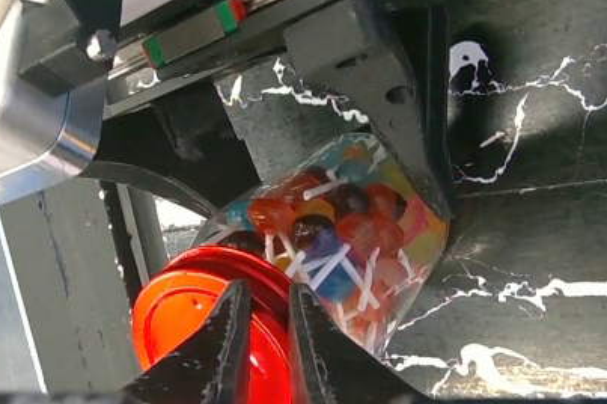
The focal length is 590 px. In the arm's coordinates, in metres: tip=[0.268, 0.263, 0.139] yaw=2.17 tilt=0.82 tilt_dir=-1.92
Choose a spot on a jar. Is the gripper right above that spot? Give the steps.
Jar: at (342, 226)
Spot straight below the gripper: (319, 268)
Error right in the picture: about -0.005 m, after correcting for the viewing angle (in raw pixels, the point is right of the landing spot)
Error up in the picture: about 0.007 m
Picture right, in the arm's axes = (cos(yaw), sin(yaw)) = (cos(2.17), sin(2.17)) = (-0.564, 0.826)
Picture up, in the arm's axes = (-sin(yaw), cos(yaw)) = (-0.826, -0.564)
Move = error right * picture right + error up * picture up = -0.005 * (-0.564, 0.826) + 0.007 * (-0.826, -0.564) = (-0.003, -0.008) m
New position = tip + move = (0.268, 0.263) + (-0.003, -0.008) = (0.265, 0.255) m
Length of the move = sqrt((-0.003)^2 + (-0.008)^2) = 0.009 m
Lined up (within 0.02 m)? 0.009 < 0.02, so yes
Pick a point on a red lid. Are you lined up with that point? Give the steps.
Red lid: at (178, 299)
Spot straight below the gripper: (319, 268)
Error right in the picture: about -0.032 m
Error up in the picture: about -0.007 m
Picture right, in the arm's axes = (cos(yaw), sin(yaw)) = (cos(2.17), sin(2.17)) = (-0.564, 0.826)
Picture up, in the arm's axes = (-sin(yaw), cos(yaw)) = (-0.826, -0.564)
Move = error right * picture right + error up * picture up = -0.032 * (-0.564, 0.826) + (-0.007) * (-0.826, -0.564) = (0.024, -0.022) m
New position = tip + move = (0.268, 0.263) + (0.024, -0.022) = (0.292, 0.241) m
Length of the move = sqrt(0.024^2 + (-0.022)^2) = 0.033 m
Lined up (within 0.02 m)? 0.033 >= 0.02, so no
